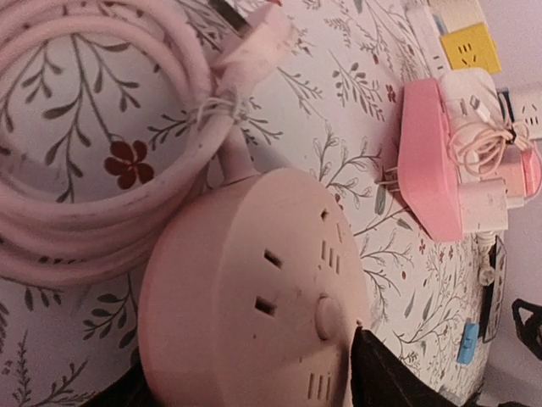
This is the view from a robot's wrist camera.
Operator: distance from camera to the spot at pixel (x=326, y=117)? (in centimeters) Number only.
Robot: 16.0
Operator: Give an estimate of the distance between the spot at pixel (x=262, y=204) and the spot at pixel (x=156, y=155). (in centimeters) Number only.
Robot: 5.0
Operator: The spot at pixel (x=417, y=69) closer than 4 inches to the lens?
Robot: no
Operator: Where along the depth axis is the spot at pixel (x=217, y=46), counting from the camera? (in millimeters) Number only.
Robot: 118
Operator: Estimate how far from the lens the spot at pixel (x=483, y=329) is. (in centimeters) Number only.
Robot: 40.4
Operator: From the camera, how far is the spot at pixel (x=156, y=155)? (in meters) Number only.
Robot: 0.100
